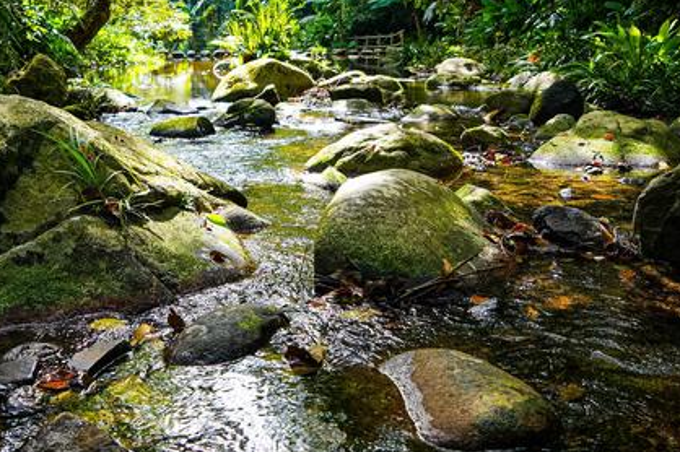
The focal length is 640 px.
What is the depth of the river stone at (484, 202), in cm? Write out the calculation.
Endpoints: (463, 184), (501, 212)
Actual span ≈ 33.0 cm
Span in pixels = sqrt((501 - 463)^2 + (212 - 184)^2) = 47 px
Distance = focal length * actual span / span in pixels = 640 * 33.0 / 47 = 449.4 cm
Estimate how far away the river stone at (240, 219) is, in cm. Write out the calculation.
Endpoints: (219, 208), (264, 229)
Actual span ≈ 34.8 cm
Span in pixels = sqrt((264 - 219)^2 + (229 - 208)^2) = 50 px
Distance = focal length * actual span / span in pixels = 640 * 34.8 / 50 = 445.4 cm
